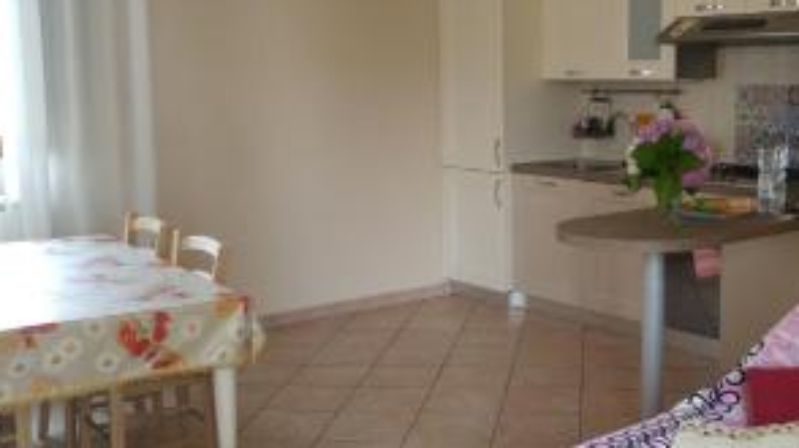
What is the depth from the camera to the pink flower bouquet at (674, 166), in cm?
320.5
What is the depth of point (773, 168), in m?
3.609
